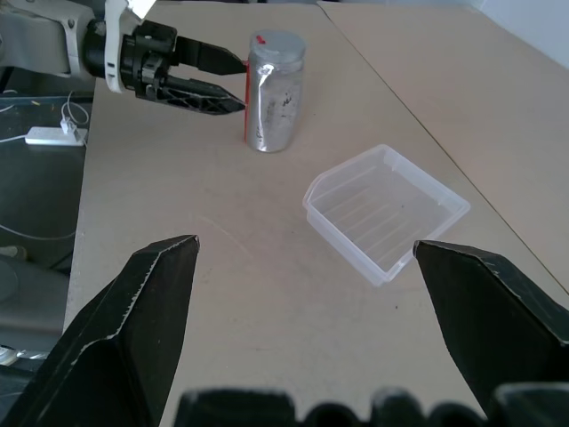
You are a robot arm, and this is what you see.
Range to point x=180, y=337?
Approx. 8.8 centimetres

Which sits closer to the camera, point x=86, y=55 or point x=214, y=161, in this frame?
Point x=86, y=55

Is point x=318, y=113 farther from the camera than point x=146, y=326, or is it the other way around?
Point x=318, y=113

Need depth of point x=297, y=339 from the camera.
Approx. 25.2 centimetres

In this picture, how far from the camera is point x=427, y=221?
Approx. 33.4 centimetres

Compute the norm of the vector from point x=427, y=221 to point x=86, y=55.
Approx. 34.0 centimetres

